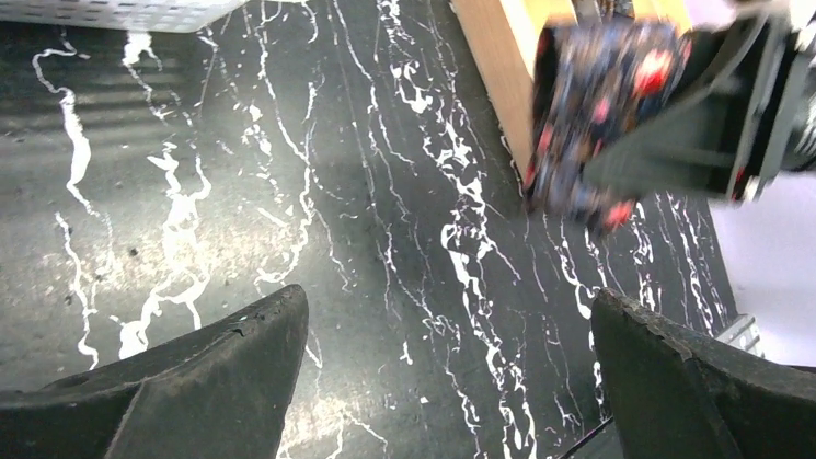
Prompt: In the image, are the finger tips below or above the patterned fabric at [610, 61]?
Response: below

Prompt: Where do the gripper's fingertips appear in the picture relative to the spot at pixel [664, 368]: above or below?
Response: above

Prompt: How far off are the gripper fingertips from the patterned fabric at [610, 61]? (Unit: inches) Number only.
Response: 6.4

